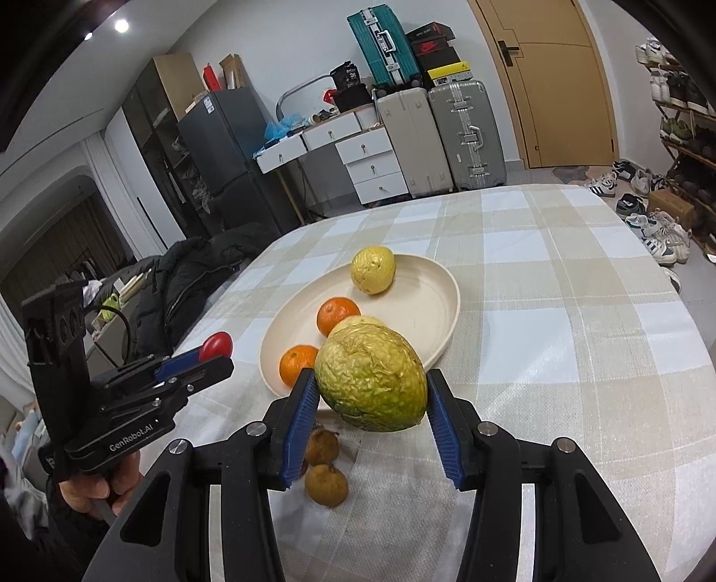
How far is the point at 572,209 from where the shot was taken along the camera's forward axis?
0.311 meters

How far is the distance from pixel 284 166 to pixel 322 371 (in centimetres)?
245.0

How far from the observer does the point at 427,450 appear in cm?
16.4

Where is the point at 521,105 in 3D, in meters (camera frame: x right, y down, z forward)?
(1.155, -1.561, 1.428)

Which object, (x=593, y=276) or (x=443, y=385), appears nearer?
(x=443, y=385)

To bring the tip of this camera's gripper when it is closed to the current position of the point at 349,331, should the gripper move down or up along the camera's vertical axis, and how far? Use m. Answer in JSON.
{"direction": "up", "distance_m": 0.027}

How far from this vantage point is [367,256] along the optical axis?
298mm

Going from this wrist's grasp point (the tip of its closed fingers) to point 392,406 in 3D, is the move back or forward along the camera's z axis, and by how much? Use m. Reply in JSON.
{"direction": "back", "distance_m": 0.030}

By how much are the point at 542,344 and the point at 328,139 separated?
1930 mm

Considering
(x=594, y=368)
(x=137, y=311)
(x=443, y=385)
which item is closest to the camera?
(x=443, y=385)

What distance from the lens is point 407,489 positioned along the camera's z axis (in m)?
0.146

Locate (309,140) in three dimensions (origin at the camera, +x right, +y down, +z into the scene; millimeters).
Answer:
(-436, -1198, 1652)

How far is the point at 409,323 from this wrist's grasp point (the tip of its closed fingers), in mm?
139

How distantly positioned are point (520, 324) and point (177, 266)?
90.7cm

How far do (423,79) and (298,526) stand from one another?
2.012 metres

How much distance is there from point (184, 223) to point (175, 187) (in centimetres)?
44.7

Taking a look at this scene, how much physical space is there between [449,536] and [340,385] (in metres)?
0.115

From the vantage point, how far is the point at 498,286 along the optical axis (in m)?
0.259

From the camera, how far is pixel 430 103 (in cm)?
129.4

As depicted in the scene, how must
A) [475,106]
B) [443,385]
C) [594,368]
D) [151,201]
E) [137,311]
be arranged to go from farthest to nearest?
[151,201] → [475,106] → [137,311] → [594,368] → [443,385]

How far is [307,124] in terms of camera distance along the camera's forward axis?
1.681 metres

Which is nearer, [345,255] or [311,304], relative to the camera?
[311,304]

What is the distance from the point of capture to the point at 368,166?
1.720 metres

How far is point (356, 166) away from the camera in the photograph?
174.2cm

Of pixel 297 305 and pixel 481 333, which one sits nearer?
pixel 481 333

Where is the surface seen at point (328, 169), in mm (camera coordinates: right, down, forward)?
(-363, -1195, 2101)

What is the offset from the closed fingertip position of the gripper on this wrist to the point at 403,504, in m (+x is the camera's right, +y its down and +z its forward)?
(0.019, 0.085, 0.010)
